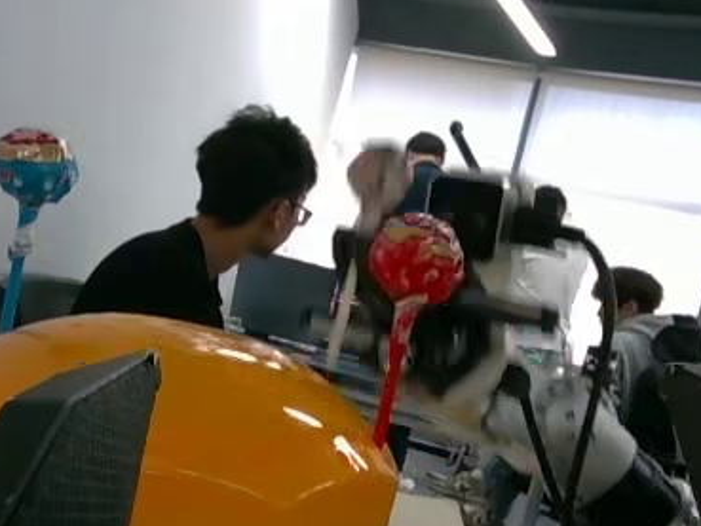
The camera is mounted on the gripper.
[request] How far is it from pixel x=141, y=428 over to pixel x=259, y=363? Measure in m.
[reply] Roughly 0.116 m.
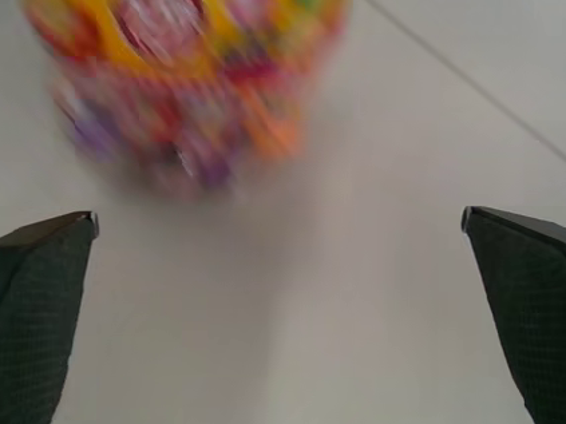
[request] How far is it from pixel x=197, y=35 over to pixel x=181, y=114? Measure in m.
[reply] Roughly 0.038 m.
